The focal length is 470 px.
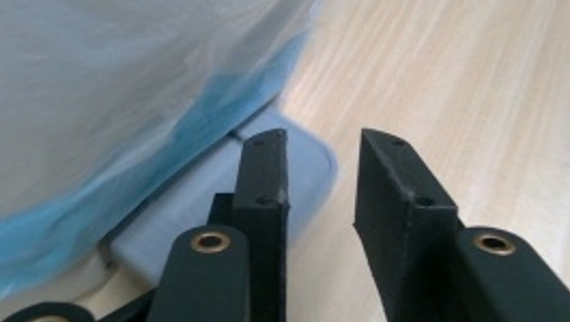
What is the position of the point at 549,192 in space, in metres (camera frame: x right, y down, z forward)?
(0.102, 0.012, 0.180)

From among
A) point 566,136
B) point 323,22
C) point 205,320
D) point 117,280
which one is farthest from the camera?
point 323,22

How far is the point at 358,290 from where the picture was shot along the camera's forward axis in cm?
14.9

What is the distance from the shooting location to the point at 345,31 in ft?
0.76

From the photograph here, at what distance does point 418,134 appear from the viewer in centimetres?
19.3

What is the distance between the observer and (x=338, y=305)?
14.5 cm

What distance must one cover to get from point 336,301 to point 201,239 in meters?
0.09

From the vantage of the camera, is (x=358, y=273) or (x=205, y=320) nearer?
(x=205, y=320)

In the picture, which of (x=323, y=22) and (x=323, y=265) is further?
(x=323, y=22)

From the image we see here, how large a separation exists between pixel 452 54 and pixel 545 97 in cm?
4.6

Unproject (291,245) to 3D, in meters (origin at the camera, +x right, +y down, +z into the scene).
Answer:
(0.002, 0.028, 0.156)

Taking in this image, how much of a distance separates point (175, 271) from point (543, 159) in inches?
6.91

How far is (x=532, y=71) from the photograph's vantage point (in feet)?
0.74

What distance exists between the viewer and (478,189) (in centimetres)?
17.8

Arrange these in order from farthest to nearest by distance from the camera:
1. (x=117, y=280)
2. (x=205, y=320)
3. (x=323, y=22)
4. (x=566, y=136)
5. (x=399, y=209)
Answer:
1. (x=323, y=22)
2. (x=566, y=136)
3. (x=117, y=280)
4. (x=399, y=209)
5. (x=205, y=320)

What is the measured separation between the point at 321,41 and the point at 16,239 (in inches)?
6.57

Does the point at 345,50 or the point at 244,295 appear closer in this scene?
the point at 244,295

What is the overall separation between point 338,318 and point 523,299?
3.62 inches

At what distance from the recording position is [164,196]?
0.12 metres

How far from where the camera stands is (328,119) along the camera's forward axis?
0.19 metres

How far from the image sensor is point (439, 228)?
0.07 meters

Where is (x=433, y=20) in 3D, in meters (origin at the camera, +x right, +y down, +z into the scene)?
(0.079, -0.075, 0.245)

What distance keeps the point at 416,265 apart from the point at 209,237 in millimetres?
32
